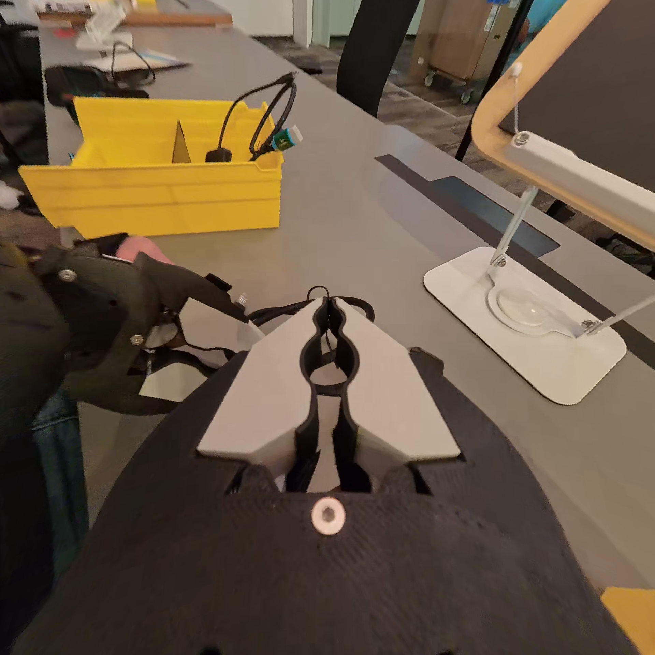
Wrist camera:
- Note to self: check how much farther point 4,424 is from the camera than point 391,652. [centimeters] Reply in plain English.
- That's about 3.7 centimeters.
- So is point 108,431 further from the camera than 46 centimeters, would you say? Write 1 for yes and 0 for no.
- 0
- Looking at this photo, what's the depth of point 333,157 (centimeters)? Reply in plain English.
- Looks like 59.1 centimeters.
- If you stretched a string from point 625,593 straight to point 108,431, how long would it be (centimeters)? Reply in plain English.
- 41.4 centimeters or so.
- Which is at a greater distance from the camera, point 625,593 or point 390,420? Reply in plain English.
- That would be point 625,593.
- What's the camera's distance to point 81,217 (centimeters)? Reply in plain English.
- 34.7 centimeters.
